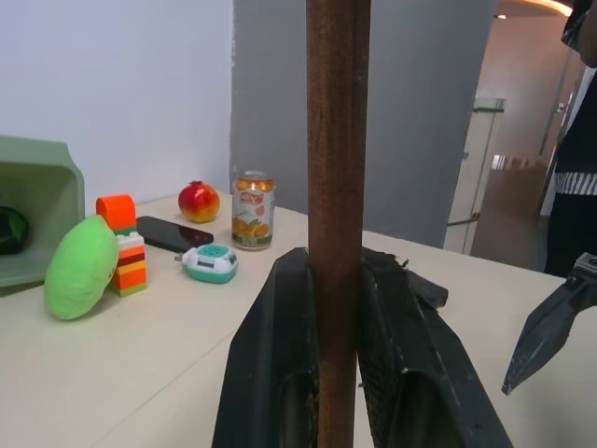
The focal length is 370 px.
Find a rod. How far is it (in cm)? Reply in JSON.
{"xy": [339, 23], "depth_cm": 6.9}
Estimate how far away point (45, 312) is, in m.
0.364
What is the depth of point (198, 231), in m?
0.585
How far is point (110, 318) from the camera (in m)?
0.365
